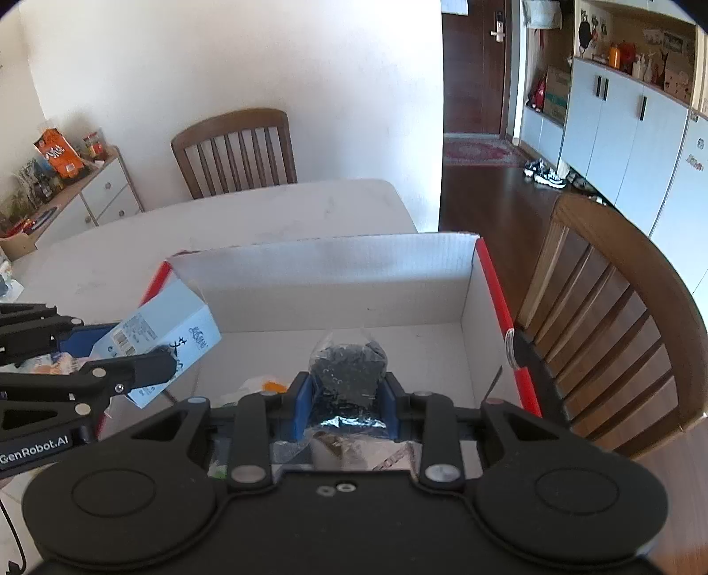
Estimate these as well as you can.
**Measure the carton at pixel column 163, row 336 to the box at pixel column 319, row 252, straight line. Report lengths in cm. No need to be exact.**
around 14 cm

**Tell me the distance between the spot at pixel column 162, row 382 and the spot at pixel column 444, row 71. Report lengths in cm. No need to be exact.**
around 294 cm

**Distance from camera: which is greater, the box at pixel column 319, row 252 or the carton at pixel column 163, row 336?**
the box

